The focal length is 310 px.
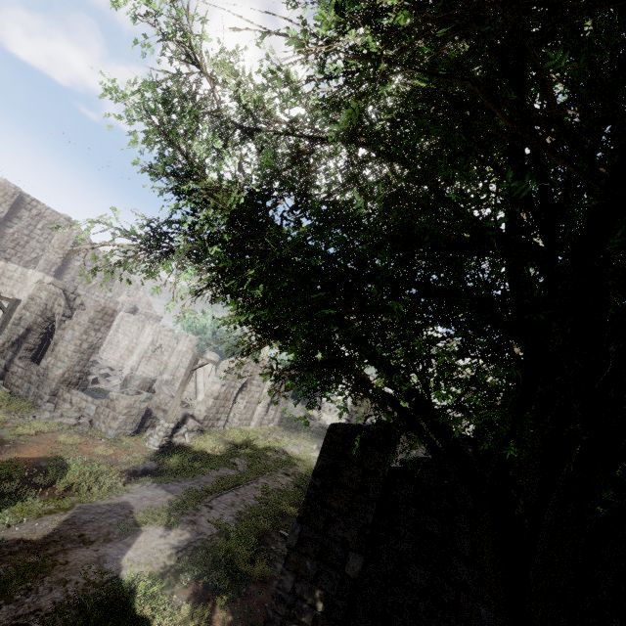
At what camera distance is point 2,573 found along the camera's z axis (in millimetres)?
5906

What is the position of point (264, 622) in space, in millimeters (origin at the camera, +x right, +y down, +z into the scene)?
(-868, 5552, 5613)

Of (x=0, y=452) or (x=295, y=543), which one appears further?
(x=0, y=452)

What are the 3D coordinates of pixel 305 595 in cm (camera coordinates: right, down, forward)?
(-13, 503, 557)

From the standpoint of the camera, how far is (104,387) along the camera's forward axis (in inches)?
922

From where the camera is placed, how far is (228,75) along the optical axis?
4789 millimetres

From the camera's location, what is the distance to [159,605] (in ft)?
21.1

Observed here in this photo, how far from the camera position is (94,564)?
6.79 m

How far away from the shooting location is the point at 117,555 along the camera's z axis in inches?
286

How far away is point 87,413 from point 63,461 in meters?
4.89

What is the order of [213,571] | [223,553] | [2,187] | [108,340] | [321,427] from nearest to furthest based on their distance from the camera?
1. [213,571]
2. [223,553]
3. [2,187]
4. [108,340]
5. [321,427]

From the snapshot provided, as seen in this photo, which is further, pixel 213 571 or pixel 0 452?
pixel 0 452

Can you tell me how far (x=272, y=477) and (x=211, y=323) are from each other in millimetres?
38952

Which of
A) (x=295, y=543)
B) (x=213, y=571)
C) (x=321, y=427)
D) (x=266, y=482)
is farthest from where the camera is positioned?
(x=321, y=427)

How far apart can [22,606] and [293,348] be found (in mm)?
7587

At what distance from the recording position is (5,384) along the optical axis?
17141mm

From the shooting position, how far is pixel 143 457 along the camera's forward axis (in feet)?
43.9

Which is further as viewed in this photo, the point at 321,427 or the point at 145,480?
the point at 321,427

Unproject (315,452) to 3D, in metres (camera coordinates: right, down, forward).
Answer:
(0.20, 11.56, 25.95)

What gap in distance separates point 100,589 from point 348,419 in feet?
131

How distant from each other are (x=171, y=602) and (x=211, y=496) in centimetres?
533

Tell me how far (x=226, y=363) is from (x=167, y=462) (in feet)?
31.2

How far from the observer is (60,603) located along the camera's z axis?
5719mm
